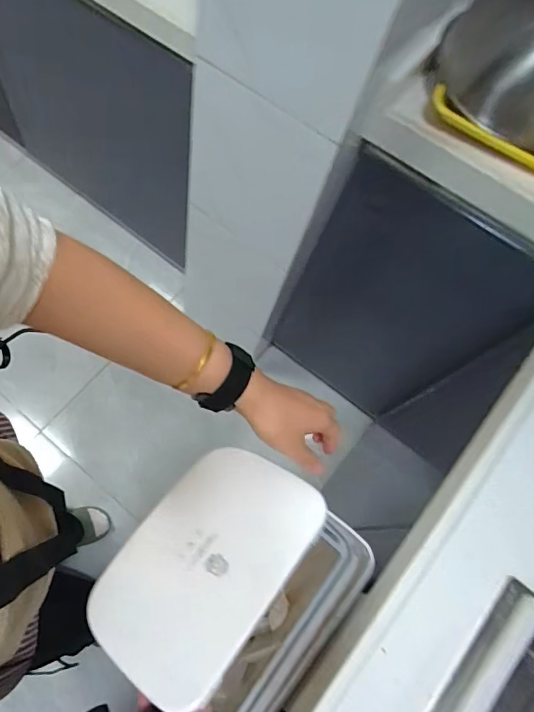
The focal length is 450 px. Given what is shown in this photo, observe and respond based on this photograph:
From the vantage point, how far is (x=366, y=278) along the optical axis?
3.655 feet

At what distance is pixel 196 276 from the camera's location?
42.13 inches

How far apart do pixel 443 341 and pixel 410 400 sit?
0.164 meters

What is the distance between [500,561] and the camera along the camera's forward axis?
0.480m

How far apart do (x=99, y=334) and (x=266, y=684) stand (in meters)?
0.387

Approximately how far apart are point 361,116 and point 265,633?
0.732 metres

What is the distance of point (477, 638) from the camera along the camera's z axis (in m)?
0.434

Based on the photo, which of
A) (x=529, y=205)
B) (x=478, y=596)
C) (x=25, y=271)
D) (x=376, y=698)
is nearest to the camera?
(x=25, y=271)

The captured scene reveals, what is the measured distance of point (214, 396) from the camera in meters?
0.394

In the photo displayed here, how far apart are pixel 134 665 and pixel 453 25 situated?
2.758 feet

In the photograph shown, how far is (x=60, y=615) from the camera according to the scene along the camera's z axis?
2.886 ft

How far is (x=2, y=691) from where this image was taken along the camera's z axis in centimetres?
52.8

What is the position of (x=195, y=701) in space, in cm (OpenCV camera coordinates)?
(-6.6, 29.7, 34.0)

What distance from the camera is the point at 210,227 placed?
38.40 inches

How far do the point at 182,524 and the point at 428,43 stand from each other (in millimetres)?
671

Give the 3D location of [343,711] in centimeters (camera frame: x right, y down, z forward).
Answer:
(6.0, 32.6, 38.8)

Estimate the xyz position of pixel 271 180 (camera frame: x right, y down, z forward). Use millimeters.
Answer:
(-20, -293, 839)

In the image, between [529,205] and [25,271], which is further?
[529,205]

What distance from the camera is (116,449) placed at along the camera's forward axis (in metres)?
1.229

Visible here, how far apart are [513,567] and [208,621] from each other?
0.999ft

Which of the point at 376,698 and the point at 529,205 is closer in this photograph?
the point at 376,698

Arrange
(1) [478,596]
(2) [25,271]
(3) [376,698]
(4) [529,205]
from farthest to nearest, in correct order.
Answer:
(4) [529,205]
(1) [478,596]
(3) [376,698]
(2) [25,271]
